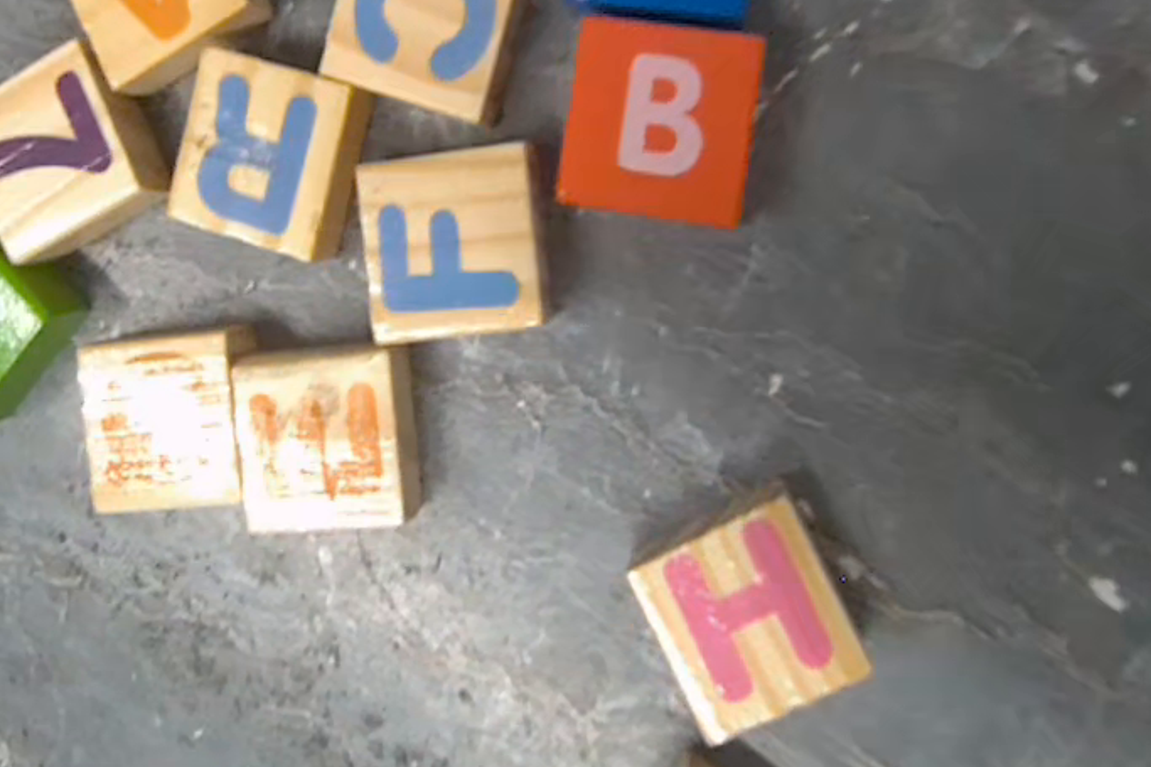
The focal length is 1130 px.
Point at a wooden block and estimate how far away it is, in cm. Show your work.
Position in the image: (733, 592)
Endpoints: (668, 656), (827, 580)
Size in the image = sqrt((827 - 668)**2 + (656 - 580)**2) = 176 px
Actual size ~ 2.8 cm
Distance = focal length * actual size / size in the image = 1130 * 2.8 / 176 = 18.0 cm
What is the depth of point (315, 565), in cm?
21.5
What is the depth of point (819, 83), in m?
0.19
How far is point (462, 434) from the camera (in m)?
0.21
